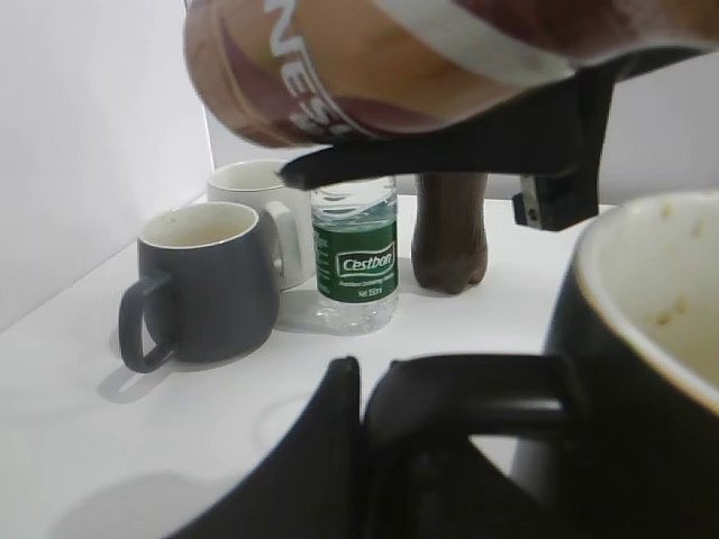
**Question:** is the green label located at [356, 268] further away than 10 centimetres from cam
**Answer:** yes

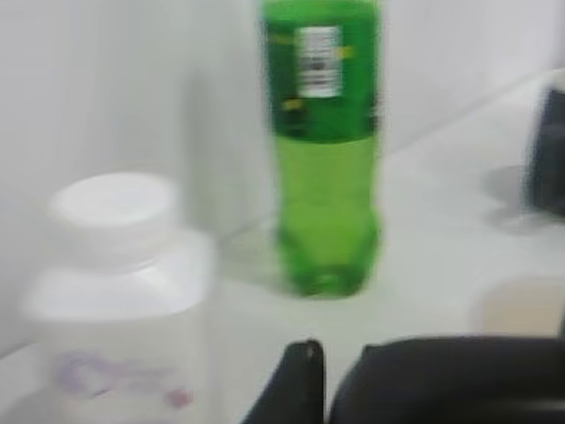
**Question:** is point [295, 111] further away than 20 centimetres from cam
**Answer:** yes

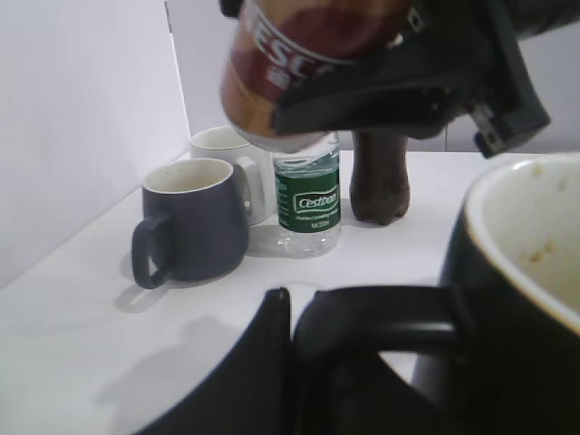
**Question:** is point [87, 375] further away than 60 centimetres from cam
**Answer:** no

